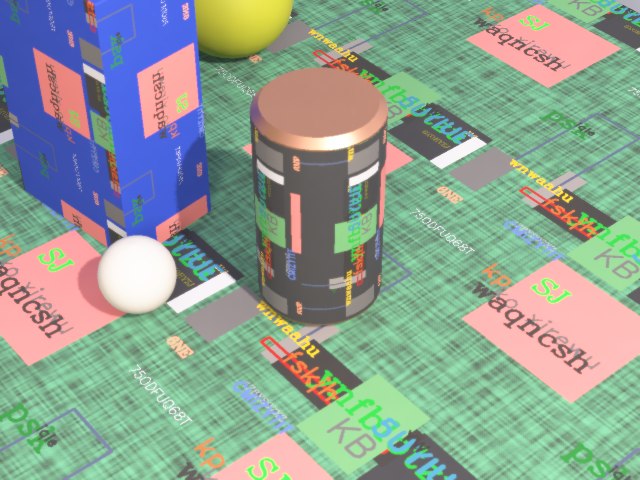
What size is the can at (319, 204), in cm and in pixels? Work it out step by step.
Physical size ≈ 13.2 cm
Endpoints: (319, 67), (319, 324)
Apparent size = 324 - 67 = 257 px
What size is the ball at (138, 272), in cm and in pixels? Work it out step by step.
Physical size ≈ 4.0 cm
Endpoints: (109, 302), (164, 247)
Apparent size = √((164 - 109)² + (302 - 247)²) = 78 px
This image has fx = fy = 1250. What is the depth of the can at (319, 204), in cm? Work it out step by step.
Depth = focal length × physical size / apparent size = 1250 × 13.2 / 257 = 64.2 cm
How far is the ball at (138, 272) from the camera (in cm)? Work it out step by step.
Depth = focal length × physical size / apparent size = 1250 × 4.0 / 78 = 64.1 cm
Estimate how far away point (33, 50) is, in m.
0.64
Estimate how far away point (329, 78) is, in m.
0.61
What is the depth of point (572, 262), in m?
0.69
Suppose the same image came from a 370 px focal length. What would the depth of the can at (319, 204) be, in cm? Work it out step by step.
Depth = focal length × physical size / apparent size = 370 × 13.2 / 257 = 19.0 cm
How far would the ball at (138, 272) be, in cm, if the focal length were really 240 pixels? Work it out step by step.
Depth = focal length × physical size / apparent size = 240 × 4.0 / 78 = 12.3 cm
